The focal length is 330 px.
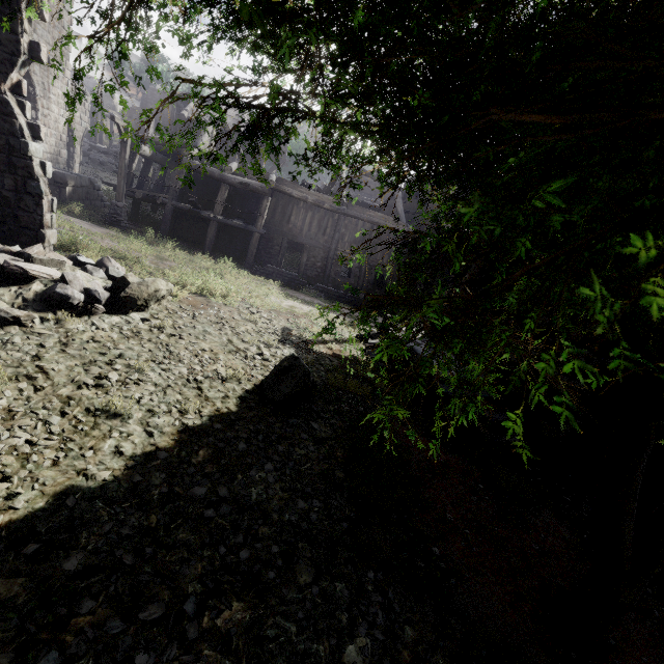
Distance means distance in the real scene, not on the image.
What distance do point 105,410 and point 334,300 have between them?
598 inches

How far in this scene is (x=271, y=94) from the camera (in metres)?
1.26

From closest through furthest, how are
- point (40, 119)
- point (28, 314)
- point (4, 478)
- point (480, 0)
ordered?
1. point (480, 0)
2. point (4, 478)
3. point (28, 314)
4. point (40, 119)

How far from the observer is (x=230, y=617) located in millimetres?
3205

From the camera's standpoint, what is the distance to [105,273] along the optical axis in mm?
8742

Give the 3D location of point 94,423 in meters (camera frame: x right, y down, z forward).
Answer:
(-3.37, 1.31, 4.72)

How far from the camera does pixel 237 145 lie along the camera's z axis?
77.1 inches

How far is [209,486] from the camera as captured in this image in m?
4.45

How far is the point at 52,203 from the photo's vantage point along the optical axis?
868 centimetres

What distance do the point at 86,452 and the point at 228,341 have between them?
15.3ft

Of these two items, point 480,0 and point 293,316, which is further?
point 293,316

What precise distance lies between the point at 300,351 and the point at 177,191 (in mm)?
13151

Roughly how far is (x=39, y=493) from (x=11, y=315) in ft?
13.1

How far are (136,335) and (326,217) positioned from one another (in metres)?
16.6

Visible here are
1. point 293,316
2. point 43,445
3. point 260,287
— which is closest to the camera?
point 43,445

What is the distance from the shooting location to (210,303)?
10.9 meters

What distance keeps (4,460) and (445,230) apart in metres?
5.73

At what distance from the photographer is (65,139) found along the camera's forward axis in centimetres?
1930

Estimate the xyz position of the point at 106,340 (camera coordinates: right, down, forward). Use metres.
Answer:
(-4.53, 0.18, 6.66)

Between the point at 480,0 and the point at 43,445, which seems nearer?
the point at 480,0

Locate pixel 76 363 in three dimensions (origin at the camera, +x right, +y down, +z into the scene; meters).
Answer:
(-4.36, 0.54, 5.66)

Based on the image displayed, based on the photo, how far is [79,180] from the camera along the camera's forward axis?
16.9m

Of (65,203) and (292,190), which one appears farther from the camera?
(292,190)
